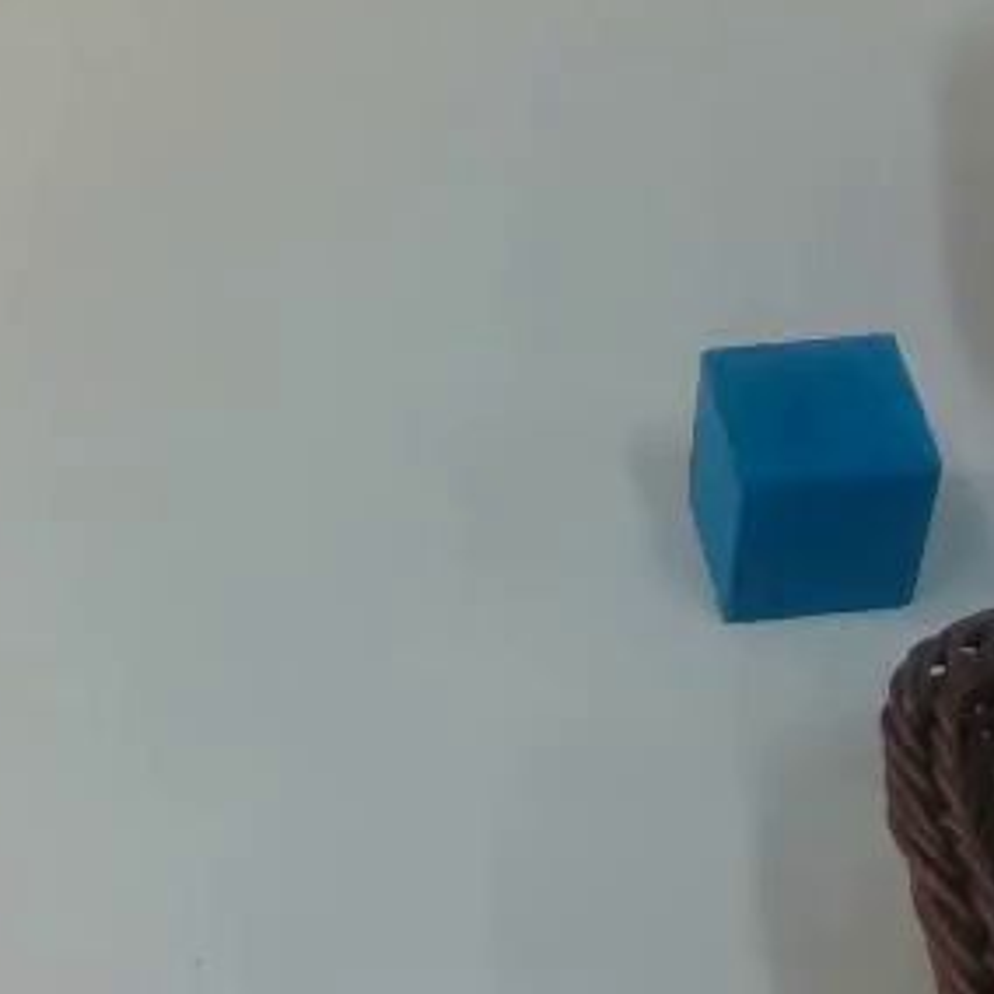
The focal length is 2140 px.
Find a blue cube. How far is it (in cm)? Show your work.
Location: (817, 453)
Edge pixels: (804, 345), (826, 610)
Size in pixels = √((826 − 804)² + (610 − 345)²) = 266 px
True size ≈ 6.6 cm
Distance = focal length × true size ÷ size in pixels = 2140 × 6.6 ÷ 266 = 53.1 cm
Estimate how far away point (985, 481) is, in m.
0.574
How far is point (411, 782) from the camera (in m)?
0.508
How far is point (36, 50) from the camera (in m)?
0.711
